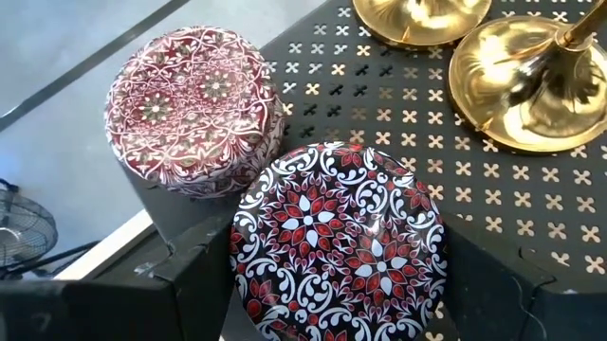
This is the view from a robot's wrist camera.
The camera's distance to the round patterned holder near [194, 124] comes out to 10.2 centimeters.
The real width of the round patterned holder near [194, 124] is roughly 5.9 centimeters.
